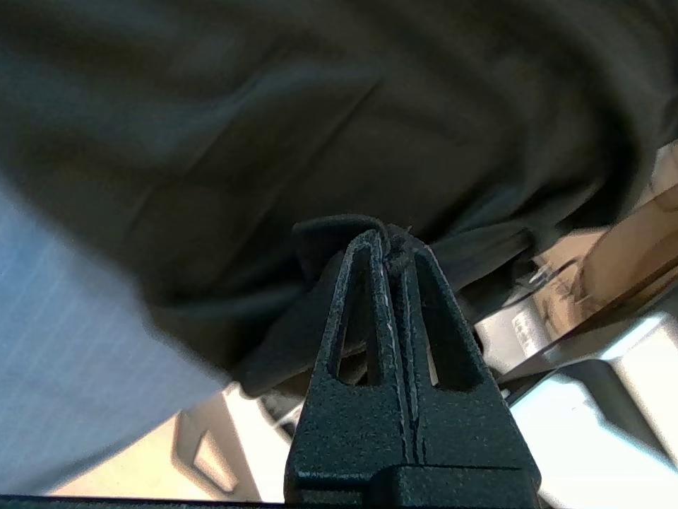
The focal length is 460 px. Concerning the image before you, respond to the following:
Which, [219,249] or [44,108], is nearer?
[44,108]

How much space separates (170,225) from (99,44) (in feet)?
0.222

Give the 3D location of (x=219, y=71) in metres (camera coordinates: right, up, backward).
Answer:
(-0.040, 0.061, -0.154)

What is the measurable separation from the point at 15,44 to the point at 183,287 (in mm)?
102

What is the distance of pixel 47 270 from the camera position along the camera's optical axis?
16.8cm

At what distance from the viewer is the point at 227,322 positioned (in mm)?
202

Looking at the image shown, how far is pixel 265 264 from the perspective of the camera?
20.4 centimetres

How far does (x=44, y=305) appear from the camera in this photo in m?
0.173

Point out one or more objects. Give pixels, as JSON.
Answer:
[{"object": "garment", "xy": [248, 106]}]

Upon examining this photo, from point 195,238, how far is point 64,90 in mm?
70

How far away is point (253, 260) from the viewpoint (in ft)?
0.665

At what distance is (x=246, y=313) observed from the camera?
204mm

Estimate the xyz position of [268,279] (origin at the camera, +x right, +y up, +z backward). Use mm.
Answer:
(-32, -12, -205)

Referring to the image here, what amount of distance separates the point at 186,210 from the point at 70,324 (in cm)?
6.6

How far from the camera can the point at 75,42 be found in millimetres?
133

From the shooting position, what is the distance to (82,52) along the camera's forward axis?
13.5 cm
